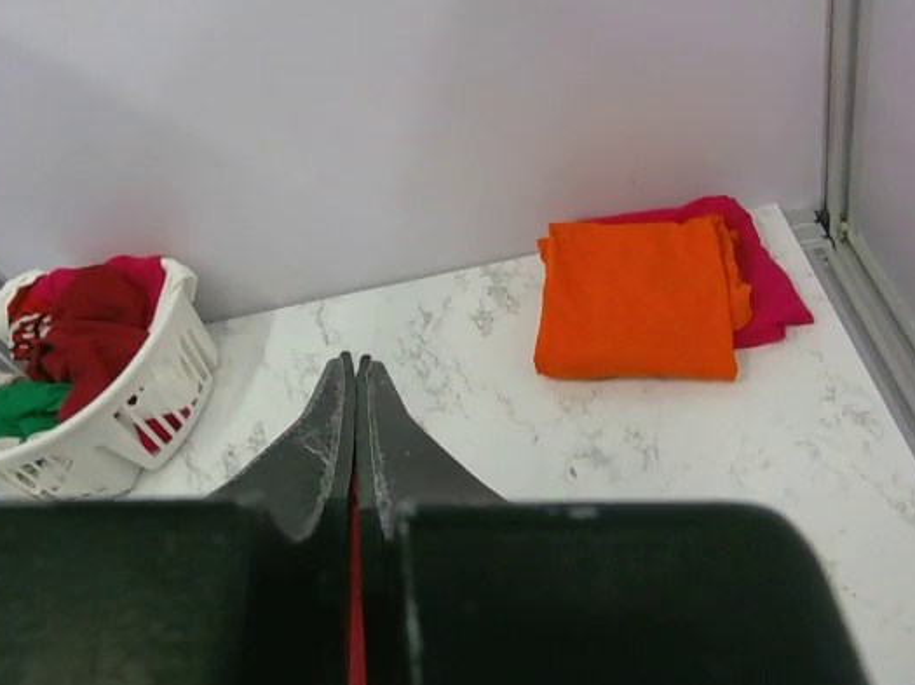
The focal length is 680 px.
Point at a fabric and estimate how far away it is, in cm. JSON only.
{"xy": [643, 300], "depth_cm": 72.7}
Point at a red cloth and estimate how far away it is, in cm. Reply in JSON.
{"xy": [776, 304], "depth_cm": 69.2}
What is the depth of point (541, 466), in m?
0.687
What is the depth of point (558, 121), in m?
0.792
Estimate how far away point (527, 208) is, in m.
0.880
